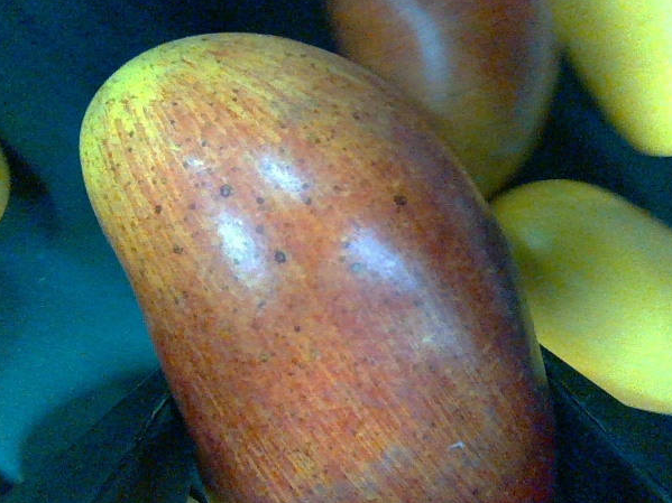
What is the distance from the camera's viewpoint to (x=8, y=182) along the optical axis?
119 millimetres

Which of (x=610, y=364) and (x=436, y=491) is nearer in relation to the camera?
(x=436, y=491)

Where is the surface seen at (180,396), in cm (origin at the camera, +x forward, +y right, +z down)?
(7.2, -2.5, 2.4)

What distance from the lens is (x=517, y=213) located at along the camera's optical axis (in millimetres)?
123

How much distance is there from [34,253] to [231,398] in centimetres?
10.3

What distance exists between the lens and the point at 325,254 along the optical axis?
0.200 feet

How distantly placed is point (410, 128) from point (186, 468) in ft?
0.246

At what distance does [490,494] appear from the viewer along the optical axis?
0.065 metres

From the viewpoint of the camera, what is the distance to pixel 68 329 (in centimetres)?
13.6

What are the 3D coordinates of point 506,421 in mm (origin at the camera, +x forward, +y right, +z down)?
(65, 25, 25)

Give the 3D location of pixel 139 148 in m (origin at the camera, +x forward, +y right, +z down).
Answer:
(0.065, -0.029, -0.015)

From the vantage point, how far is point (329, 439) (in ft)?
0.200

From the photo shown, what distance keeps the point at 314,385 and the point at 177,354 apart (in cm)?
2.3

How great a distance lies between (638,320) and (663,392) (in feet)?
0.069

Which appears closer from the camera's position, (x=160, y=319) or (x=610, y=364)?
(x=160, y=319)

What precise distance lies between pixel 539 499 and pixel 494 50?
9.3cm

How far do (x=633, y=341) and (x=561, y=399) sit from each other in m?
0.048

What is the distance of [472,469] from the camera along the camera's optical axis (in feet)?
0.207

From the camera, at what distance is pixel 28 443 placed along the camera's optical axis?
13.8 cm

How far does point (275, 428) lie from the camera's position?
0.062 metres

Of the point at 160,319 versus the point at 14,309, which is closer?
the point at 160,319
